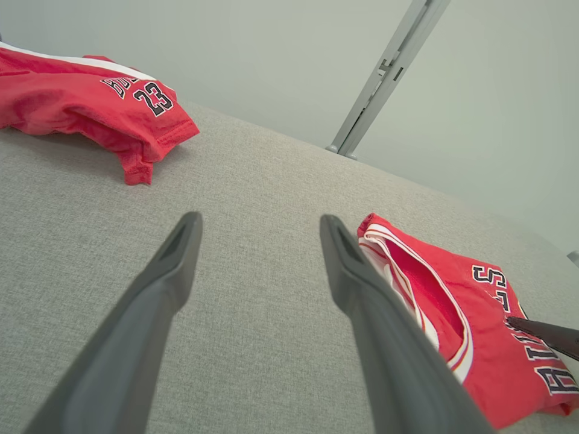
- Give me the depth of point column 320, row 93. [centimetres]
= 80
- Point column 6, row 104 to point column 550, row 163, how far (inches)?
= 50
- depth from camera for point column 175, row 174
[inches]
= 12
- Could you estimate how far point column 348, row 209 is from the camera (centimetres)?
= 40
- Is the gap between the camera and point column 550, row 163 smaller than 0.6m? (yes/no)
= no
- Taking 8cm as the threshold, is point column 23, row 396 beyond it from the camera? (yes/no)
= yes
